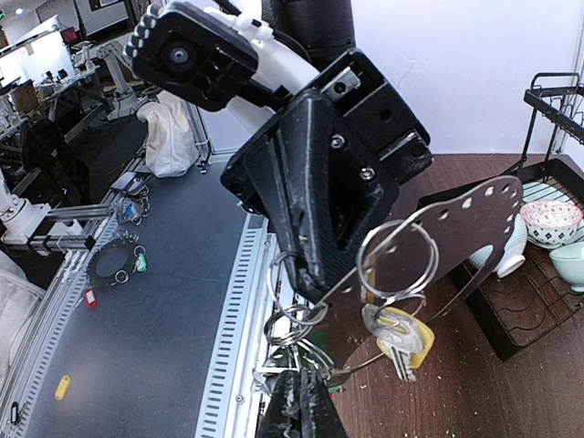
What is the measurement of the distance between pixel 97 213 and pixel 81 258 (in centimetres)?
15.1

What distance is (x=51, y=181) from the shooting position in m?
1.795

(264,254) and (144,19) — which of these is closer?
(144,19)

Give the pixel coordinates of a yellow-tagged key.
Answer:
[401, 334]

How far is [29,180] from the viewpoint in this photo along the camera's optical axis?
2404 millimetres

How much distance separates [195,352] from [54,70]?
4274mm

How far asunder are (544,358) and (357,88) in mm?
454

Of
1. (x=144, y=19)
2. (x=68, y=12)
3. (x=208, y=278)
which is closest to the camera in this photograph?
(x=144, y=19)

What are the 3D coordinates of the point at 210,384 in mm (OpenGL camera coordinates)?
(-118, -232, -374)

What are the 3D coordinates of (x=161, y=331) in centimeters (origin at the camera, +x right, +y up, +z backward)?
(-21.6, -18.5, -44.2)

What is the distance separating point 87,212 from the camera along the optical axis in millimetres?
705

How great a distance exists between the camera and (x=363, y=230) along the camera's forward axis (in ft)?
0.401

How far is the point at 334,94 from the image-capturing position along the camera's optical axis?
140mm

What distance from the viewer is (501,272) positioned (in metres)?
0.374

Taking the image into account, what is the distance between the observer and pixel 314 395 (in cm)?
7.4

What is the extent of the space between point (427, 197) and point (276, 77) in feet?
1.343

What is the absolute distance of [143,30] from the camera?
9.5 centimetres

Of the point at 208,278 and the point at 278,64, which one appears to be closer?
the point at 278,64
